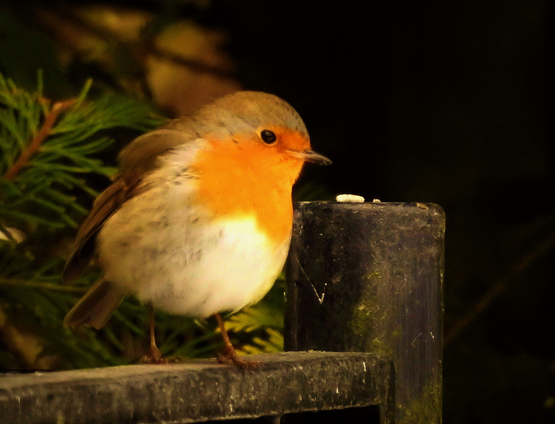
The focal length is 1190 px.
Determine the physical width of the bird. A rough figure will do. To grasp the bird, the gripper must open about 71 millimetres.
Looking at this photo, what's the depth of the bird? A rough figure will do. The distance between the lens and the bird is 403 millimetres.
